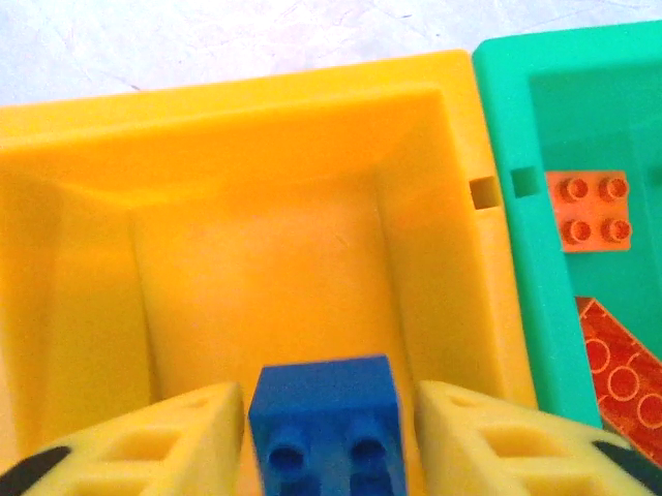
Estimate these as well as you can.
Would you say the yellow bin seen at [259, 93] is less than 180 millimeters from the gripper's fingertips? yes
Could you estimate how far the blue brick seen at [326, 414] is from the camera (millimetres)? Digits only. 85
